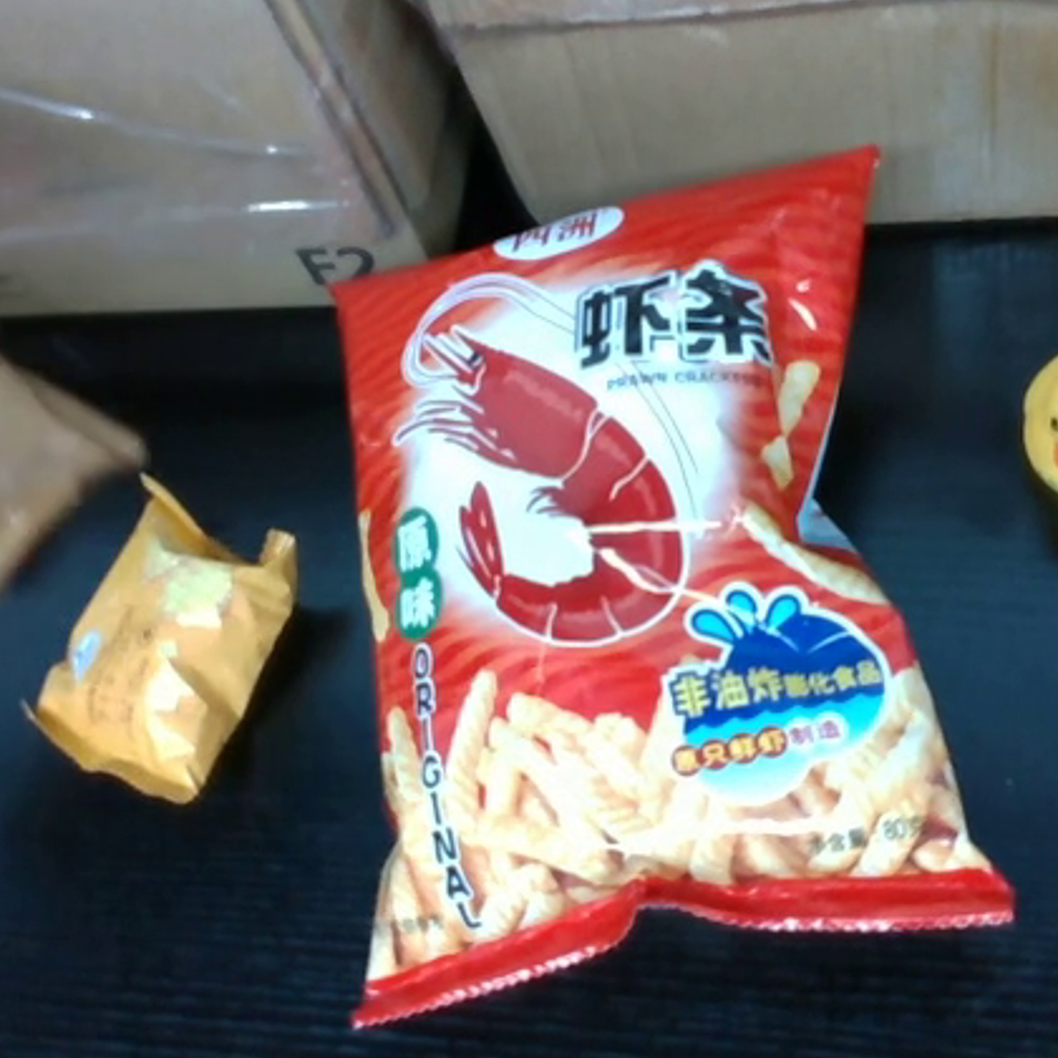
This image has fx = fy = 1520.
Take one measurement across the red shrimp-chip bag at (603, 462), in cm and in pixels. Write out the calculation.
Physical size ≈ 18.5 cm
Edge pixels: (565, 221), (675, 904)
Size in the image = sqrt((675 - 565)^2 + (904 - 221)^2) = 692 px
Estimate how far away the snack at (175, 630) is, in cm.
43.4
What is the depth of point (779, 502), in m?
0.373
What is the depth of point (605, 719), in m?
0.357
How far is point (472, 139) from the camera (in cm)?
51.1
